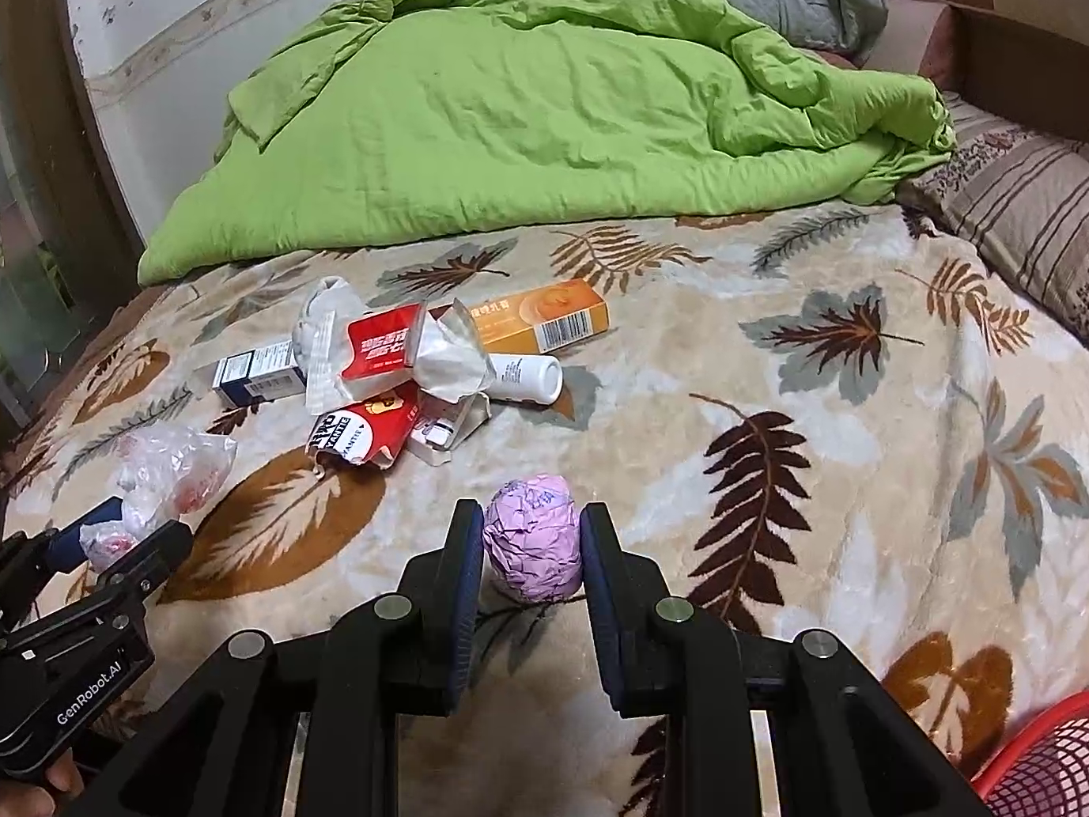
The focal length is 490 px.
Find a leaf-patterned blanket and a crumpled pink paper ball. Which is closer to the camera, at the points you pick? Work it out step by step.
Leaf-patterned blanket: pixel (890, 396), depth: about 24.9 cm
Crumpled pink paper ball: pixel (532, 536), depth: about 11.3 cm
Comparison: 11.3 < 24.9
Closer to the camera: crumpled pink paper ball
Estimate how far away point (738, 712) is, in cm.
5.5
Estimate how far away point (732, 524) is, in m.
0.211
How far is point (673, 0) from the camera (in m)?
0.523
